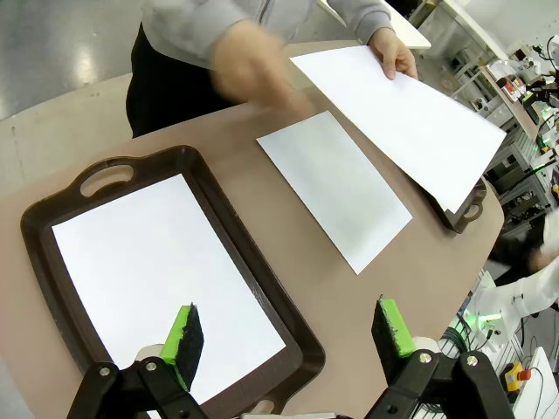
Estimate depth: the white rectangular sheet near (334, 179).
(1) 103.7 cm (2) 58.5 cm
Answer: 2
